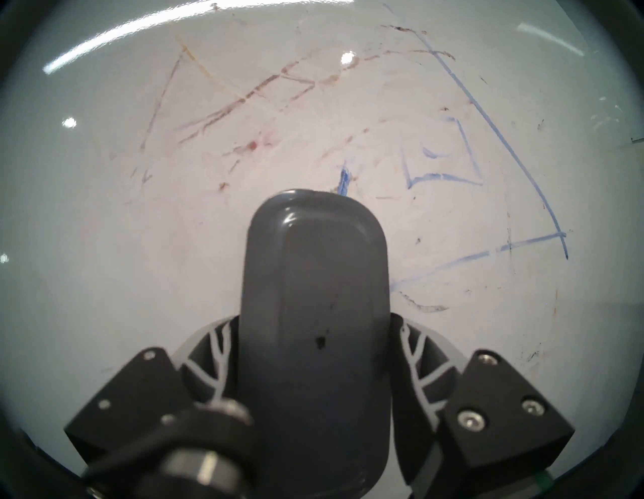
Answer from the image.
Q1. What's the distance from my viewpoint to point (471,239) (centimeters)? Number only.
A1. 14.8

Q2. What's the distance from my viewpoint to point (477,376) (centimeters)? Number only.
A2. 6.5

Q3. What's the distance from my viewpoint to point (281,367) (centimeters)? Number only.
A3. 8.7

Q4. What's the distance from my viewpoint to point (498,238) (centimeters)? Number only.
A4. 15.4

Q5. What's the distance from my viewpoint to point (529,363) (centimeters)? Number only.
A5. 15.8

Q6. What's the distance from my viewpoint to point (352,9) (centimeters)? Number only.
A6. 13.7

Q7. distance camera point (173,279)
Give it in centimeters. Number only.
A7. 10.9

